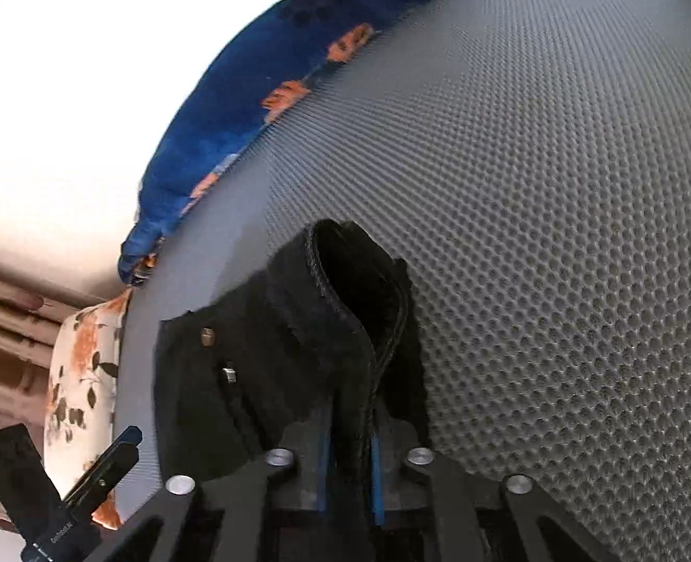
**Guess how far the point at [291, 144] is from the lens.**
~0.310 metres

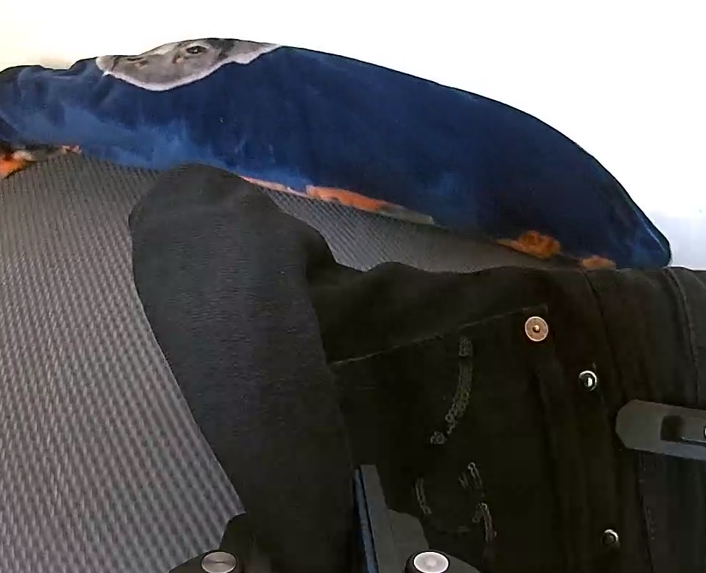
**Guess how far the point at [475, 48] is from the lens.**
~0.355 metres

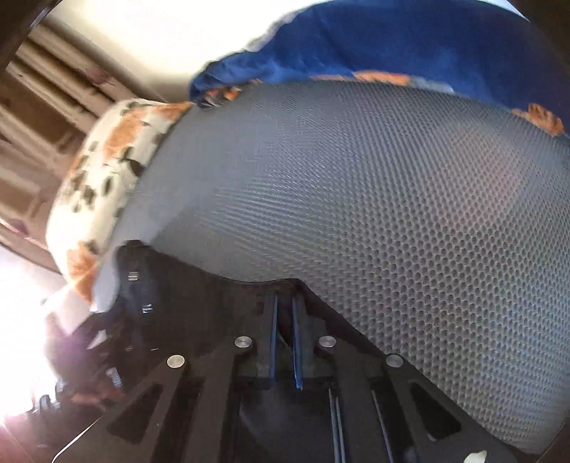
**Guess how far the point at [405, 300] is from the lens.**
~0.118 metres

